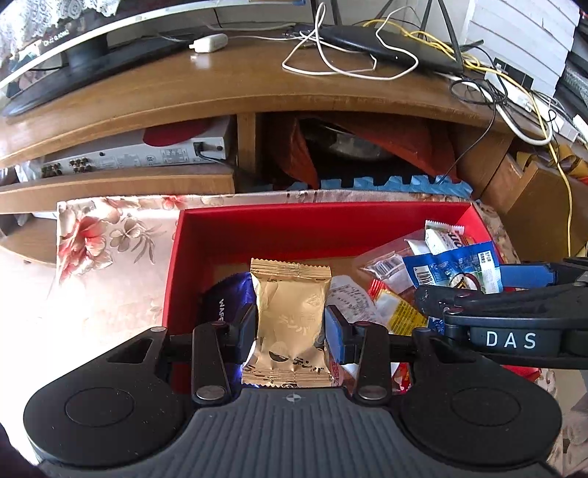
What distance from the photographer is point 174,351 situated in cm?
8.6

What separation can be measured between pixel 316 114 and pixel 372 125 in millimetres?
82

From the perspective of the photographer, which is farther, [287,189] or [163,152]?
[287,189]

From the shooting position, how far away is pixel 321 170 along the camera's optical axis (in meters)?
0.37

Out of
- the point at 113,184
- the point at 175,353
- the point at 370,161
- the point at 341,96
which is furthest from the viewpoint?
the point at 370,161

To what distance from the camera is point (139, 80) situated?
10.42 inches

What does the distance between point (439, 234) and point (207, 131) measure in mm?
272

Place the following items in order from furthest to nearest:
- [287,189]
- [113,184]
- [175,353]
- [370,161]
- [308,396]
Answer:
[370,161]
[287,189]
[113,184]
[175,353]
[308,396]

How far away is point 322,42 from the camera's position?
0.31 m

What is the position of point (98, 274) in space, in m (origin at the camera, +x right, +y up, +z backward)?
(-0.212, -0.029, -0.243)

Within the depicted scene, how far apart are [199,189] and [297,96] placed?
0.14 meters

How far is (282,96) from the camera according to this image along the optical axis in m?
0.22

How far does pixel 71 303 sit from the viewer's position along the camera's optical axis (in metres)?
0.22

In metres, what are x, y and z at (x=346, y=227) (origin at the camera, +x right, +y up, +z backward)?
(0.048, 0.018, -0.245)

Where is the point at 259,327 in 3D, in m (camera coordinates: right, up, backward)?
(-0.018, -0.043, -0.143)

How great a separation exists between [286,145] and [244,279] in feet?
0.69

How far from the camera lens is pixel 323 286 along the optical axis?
15.6cm

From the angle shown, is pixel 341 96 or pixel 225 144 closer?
pixel 341 96

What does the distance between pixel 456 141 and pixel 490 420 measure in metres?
0.56

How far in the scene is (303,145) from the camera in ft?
1.10

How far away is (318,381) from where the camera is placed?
0.13 m

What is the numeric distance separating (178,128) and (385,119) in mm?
285
